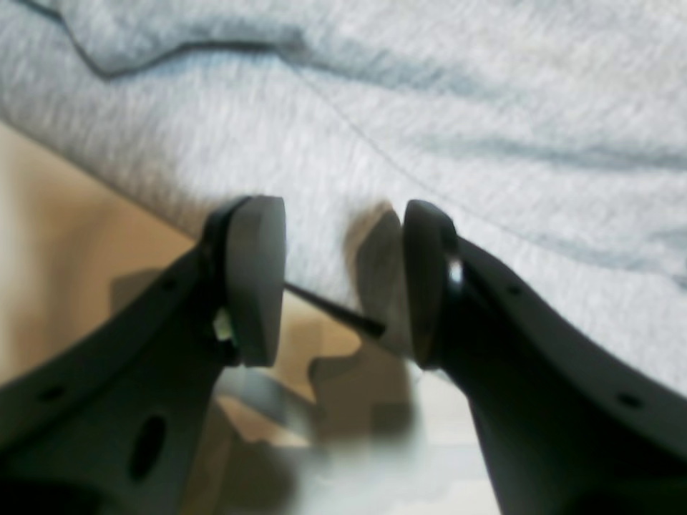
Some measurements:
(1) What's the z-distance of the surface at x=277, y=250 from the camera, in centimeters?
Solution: 10.1 centimeters.
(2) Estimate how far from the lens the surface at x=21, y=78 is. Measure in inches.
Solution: 4.4 inches.
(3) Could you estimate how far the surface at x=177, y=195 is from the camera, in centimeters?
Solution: 11.8 centimeters.
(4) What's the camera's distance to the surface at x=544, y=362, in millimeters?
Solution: 61 millimeters.
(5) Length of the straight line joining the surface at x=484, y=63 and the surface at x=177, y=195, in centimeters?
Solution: 10.0 centimeters.
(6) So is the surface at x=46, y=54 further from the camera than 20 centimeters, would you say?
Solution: No.
